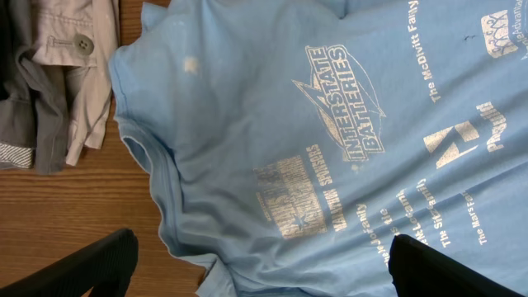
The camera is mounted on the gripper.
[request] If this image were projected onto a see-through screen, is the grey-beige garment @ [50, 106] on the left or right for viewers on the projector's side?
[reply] Left
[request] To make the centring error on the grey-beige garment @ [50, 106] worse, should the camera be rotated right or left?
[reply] Right
